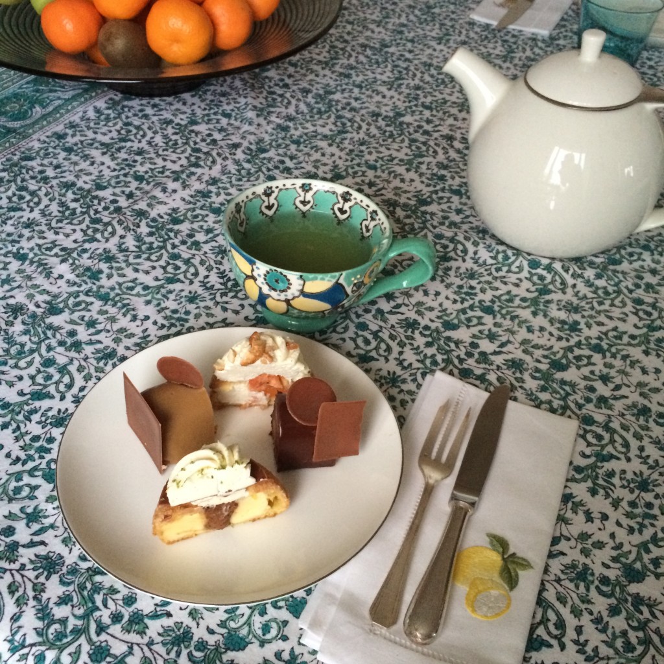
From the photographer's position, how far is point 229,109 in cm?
107

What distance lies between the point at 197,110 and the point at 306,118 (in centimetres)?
19

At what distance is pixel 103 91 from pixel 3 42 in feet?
0.59

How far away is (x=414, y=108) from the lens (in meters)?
1.10

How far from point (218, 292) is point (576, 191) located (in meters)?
0.43

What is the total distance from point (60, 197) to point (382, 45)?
0.75 metres

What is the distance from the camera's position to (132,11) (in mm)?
892

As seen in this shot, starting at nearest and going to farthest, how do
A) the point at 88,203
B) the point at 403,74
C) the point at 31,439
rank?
the point at 31,439, the point at 88,203, the point at 403,74

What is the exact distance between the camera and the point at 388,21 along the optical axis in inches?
53.3

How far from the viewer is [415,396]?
65 cm

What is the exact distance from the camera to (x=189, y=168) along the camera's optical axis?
94cm

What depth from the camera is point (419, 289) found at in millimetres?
773

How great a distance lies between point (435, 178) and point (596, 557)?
604 millimetres

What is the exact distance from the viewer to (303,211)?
723mm

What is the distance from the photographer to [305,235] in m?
0.71

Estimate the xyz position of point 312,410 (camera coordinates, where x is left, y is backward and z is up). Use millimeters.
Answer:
(17, -534, -68)

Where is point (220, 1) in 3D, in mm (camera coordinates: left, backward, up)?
(164, -907, 487)

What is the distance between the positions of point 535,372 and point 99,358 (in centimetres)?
48

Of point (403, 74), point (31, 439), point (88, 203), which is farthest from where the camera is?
point (403, 74)

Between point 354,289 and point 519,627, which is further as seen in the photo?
point 354,289

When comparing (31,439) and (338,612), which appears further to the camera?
(31,439)

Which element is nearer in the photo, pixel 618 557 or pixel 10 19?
pixel 618 557

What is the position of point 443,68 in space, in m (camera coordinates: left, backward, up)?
(-0.14, -0.75, 0.32)
